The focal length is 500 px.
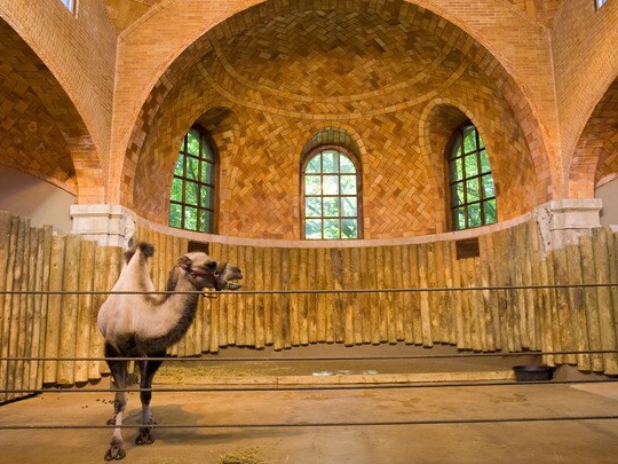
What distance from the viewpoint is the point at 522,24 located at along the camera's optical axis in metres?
8.95

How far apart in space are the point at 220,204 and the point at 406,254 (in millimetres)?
4344

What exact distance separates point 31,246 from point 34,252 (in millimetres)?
107

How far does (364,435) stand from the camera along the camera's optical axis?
467 cm

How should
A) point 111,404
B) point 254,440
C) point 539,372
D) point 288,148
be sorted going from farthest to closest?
point 288,148, point 539,372, point 111,404, point 254,440

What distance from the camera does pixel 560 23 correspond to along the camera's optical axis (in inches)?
341

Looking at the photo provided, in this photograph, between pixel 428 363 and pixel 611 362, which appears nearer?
pixel 611 362

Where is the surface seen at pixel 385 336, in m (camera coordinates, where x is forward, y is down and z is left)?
(10.96, 2.27, -1.67)

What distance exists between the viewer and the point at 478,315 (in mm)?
10021

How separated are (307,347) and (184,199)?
13.7ft

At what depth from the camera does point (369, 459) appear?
394cm

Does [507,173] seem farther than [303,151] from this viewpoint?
No

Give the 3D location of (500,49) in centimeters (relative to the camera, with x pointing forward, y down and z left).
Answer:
(883, -322, -340)

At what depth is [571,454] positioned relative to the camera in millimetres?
3930

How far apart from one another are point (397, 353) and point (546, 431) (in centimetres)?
618

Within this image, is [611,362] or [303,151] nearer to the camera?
[611,362]

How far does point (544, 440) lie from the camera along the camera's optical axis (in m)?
4.36

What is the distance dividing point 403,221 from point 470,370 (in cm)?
401

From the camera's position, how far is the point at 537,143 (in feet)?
28.7

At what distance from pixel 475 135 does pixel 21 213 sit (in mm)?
9236

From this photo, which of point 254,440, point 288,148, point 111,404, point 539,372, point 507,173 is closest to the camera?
point 254,440

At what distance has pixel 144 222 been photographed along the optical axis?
9.52 metres

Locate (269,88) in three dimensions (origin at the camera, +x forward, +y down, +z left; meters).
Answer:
(11.40, -3.22, 0.88)
